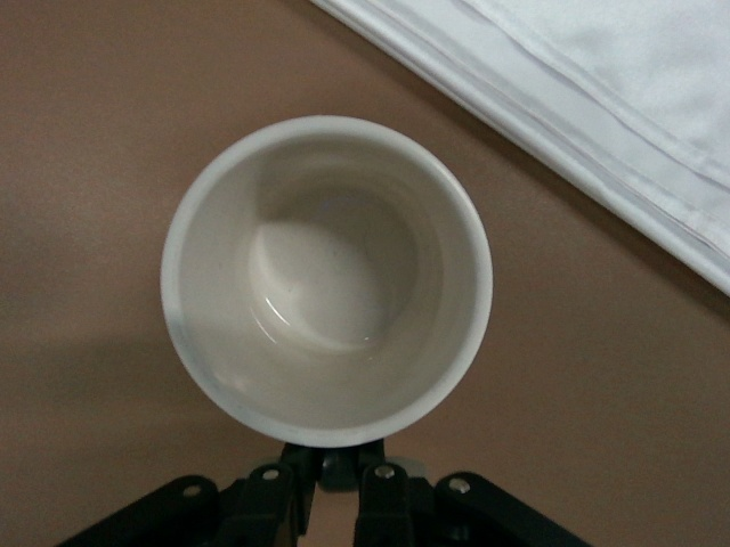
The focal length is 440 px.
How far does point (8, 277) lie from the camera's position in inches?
8.25

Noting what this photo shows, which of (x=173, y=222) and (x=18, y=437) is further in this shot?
(x=18, y=437)

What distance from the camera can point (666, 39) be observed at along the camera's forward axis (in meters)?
0.21

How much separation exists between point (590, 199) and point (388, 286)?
0.11 meters

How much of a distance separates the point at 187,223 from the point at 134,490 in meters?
0.16

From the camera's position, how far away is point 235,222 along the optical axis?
0.15 meters

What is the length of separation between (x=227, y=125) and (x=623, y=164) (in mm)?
190

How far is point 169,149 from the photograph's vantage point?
0.689 ft

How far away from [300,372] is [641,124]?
19.5 cm

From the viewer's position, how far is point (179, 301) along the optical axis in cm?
12.2

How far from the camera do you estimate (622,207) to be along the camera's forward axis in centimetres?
20.8

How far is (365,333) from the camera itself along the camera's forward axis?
0.18 m

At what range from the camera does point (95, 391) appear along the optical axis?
211 mm

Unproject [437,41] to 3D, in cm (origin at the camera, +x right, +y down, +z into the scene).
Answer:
(3.3, -11.1, 20.8)

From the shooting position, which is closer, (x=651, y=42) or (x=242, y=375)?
(x=242, y=375)

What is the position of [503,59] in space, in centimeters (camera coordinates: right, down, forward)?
(6.5, -10.3, 20.9)

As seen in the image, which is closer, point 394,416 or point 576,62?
point 394,416

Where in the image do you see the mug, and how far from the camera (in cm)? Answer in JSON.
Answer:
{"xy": [327, 291], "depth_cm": 18.4}
